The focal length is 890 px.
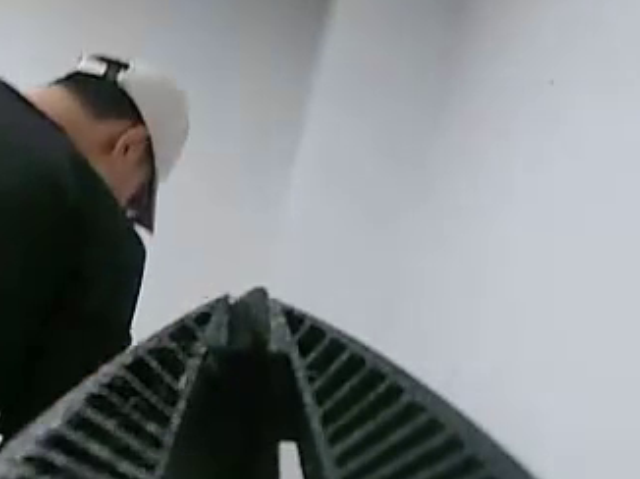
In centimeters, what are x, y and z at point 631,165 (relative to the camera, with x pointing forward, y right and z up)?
(92.3, 32.3, 7.7)

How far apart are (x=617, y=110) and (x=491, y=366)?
360 mm

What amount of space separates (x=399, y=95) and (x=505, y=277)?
0.539 metres

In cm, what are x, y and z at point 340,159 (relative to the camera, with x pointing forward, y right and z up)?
(155.3, 3.6, 13.9)

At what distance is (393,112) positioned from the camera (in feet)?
5.193

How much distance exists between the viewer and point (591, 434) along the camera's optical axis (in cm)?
88.6

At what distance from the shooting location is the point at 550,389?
98.7 cm

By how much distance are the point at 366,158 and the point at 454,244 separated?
0.932 ft

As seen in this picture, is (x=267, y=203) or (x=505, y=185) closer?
(x=505, y=185)

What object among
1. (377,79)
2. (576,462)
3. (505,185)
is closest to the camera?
(576,462)

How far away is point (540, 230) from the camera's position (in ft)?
3.603

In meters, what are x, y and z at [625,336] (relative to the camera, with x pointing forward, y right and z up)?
(0.866, 0.292, -0.092)

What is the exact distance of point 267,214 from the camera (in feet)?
5.693

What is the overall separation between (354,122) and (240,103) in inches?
12.08

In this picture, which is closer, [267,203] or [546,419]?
[546,419]

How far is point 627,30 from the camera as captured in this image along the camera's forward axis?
3.258ft

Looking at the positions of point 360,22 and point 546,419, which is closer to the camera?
point 546,419

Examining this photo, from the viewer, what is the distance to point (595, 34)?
3.500ft

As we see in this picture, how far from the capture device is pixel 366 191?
5.069 feet

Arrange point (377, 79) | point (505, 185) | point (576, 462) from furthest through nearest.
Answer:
point (377, 79)
point (505, 185)
point (576, 462)

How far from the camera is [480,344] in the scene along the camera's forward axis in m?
1.187

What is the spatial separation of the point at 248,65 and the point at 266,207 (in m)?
0.298

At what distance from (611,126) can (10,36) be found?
1.227 meters
